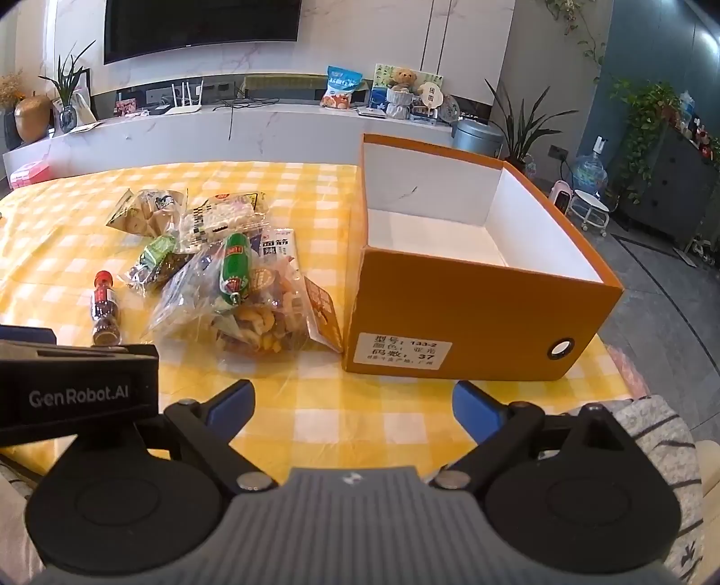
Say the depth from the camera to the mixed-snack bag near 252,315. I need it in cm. approximately 23 cm
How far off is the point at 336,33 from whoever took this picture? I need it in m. approximately 1.38 m
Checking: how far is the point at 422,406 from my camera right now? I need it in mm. approximately 250 mm
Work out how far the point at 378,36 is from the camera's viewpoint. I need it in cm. approximately 140 cm
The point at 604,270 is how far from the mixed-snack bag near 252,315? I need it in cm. approximately 28 cm
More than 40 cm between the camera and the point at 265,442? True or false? false
